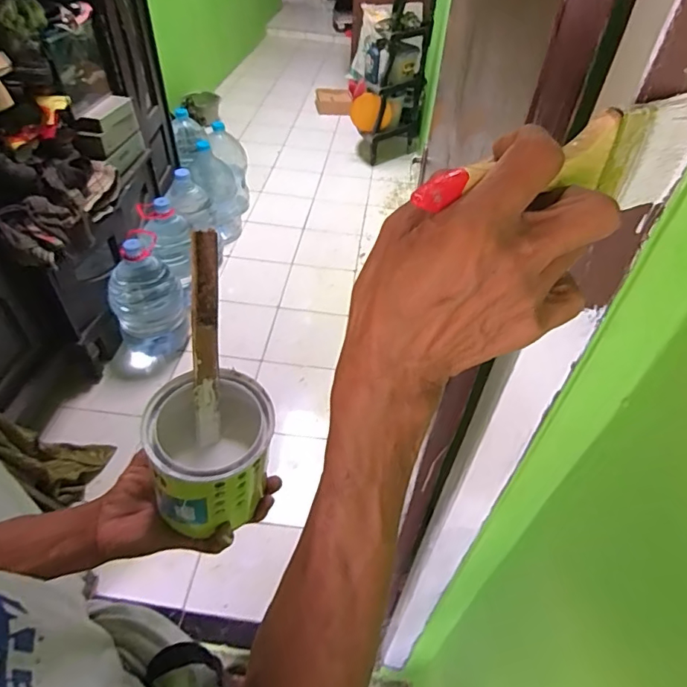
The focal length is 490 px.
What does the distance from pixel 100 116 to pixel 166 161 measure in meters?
0.645

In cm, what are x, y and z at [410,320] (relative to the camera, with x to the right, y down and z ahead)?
(3.1, -1.1, 21.9)

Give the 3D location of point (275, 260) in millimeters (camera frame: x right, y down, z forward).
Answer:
(-334, -430, 2445)

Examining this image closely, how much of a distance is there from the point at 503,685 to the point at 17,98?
1.872 meters

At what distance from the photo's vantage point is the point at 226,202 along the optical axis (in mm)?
2437

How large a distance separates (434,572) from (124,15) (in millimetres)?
2242

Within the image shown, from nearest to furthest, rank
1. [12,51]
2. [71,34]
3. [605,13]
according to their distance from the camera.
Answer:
[605,13] < [12,51] < [71,34]

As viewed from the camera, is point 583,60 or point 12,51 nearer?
point 583,60

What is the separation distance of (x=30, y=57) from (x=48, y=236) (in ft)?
1.888

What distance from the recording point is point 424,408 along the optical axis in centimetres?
24.0

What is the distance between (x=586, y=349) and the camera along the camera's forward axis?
0.389 metres

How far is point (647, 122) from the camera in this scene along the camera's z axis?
9.05 inches

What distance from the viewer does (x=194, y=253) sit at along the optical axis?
1.372 ft

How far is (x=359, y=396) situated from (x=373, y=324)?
3.5 cm

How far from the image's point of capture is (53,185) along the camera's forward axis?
4.908ft

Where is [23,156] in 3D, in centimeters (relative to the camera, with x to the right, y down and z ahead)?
(-101.0, -59.9, 154.7)

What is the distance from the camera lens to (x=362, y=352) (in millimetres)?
231

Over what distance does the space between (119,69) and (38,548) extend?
6.680 feet

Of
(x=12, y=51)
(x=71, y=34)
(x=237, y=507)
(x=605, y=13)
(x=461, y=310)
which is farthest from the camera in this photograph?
(x=71, y=34)

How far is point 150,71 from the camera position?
2193 mm

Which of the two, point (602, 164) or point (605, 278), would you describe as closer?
point (602, 164)

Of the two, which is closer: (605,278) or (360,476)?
(360,476)

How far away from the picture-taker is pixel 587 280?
336mm
